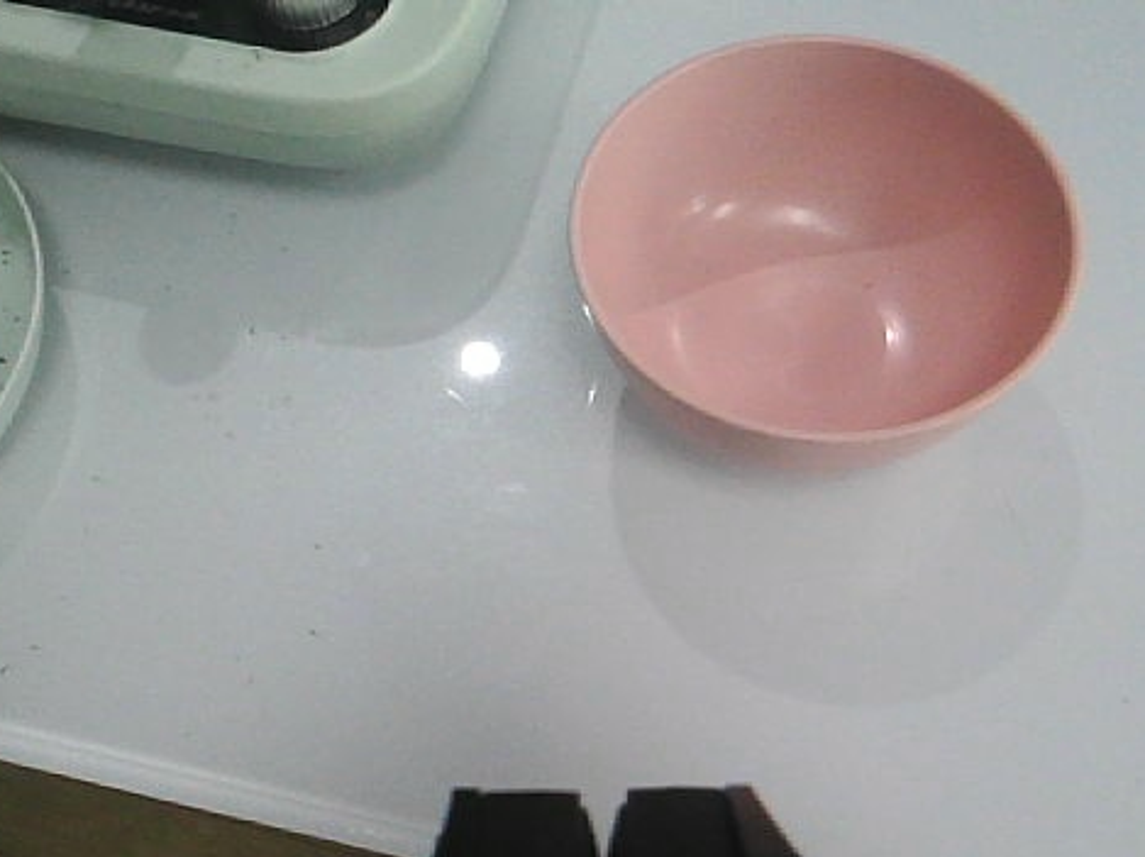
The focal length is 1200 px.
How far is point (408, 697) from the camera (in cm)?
33.1
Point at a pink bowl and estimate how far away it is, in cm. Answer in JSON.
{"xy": [823, 238], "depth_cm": 37.9}
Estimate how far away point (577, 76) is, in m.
0.424
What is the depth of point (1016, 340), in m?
0.320
